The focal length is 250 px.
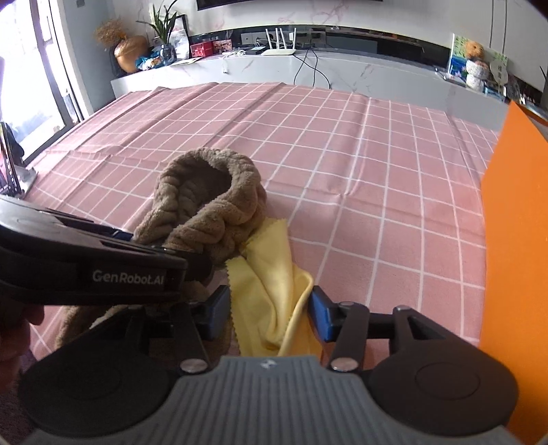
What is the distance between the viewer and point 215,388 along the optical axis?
0.048m

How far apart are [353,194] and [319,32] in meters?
1.572

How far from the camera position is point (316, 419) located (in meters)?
0.041

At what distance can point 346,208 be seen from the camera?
22.1 centimetres

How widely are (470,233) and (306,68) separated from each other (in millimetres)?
1392

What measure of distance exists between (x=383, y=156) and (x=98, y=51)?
2667mm

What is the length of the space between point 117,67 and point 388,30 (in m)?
2.214

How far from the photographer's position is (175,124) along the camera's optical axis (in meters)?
0.390

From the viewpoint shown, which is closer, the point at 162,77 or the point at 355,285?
the point at 355,285

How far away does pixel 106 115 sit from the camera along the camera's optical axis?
0.536 m

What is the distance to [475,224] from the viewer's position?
195 millimetres

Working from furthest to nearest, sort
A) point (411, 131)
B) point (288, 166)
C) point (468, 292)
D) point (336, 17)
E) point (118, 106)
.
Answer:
point (336, 17) > point (118, 106) > point (411, 131) > point (288, 166) > point (468, 292)

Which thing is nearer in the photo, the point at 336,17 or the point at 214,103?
the point at 214,103

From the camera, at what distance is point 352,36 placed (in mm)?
1196

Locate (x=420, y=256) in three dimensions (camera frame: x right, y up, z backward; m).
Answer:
(0.119, -0.021, -0.180)

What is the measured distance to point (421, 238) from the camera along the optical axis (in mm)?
192

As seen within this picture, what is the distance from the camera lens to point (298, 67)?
1.248 metres

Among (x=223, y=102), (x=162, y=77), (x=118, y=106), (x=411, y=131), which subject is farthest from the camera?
(x=162, y=77)

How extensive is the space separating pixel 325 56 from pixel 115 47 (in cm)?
185.6

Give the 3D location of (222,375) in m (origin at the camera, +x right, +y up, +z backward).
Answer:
(-0.011, -0.033, -0.052)

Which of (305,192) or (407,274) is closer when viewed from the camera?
(407,274)

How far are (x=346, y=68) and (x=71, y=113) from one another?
254.9cm

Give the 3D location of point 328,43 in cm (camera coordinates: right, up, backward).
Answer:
(36.5, 118.3, -128.3)
